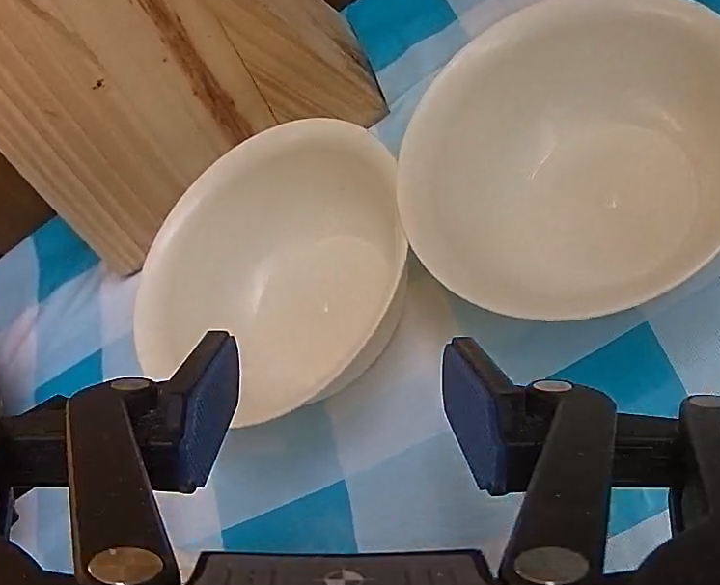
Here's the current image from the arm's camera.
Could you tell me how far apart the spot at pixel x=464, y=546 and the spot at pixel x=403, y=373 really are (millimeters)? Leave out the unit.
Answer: 65
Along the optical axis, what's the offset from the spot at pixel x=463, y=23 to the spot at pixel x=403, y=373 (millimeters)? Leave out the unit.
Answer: -54
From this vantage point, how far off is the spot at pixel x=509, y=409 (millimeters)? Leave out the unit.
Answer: 101
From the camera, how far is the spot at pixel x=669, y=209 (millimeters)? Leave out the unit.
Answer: 217
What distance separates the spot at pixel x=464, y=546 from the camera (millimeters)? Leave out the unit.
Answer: 208
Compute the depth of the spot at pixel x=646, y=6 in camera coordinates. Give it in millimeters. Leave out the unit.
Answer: 201
